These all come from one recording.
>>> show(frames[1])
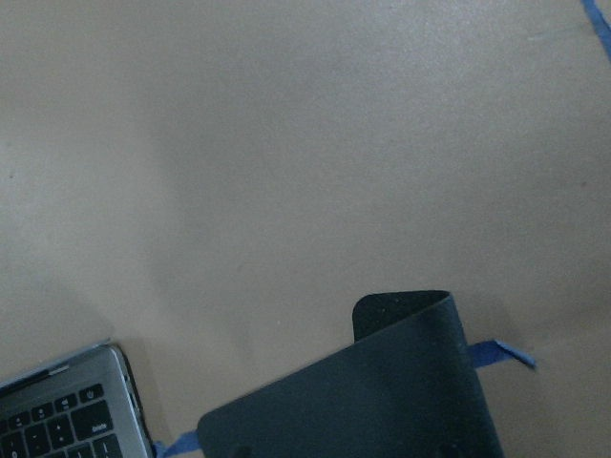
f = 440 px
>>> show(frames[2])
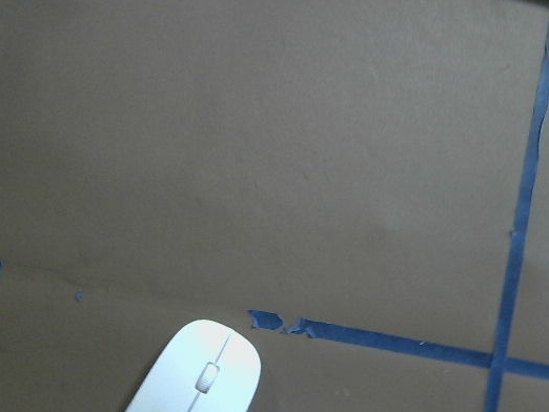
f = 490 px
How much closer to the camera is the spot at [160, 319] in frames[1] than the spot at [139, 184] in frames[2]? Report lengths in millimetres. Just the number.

49

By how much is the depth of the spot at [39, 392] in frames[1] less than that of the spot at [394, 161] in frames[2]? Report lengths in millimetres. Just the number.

51

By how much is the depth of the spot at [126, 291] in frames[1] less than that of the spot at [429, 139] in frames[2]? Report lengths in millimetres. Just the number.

58

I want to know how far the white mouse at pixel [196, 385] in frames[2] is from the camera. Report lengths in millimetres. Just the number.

268

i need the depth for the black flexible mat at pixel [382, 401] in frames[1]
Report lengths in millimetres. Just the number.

195

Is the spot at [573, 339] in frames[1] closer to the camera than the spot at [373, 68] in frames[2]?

Yep.

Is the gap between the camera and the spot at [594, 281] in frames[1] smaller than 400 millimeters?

Yep.

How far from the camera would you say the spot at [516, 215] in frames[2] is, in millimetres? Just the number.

313

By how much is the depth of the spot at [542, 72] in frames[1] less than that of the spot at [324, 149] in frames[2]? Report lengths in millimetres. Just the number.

114

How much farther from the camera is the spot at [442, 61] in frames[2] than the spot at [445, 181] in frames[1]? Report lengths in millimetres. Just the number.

113

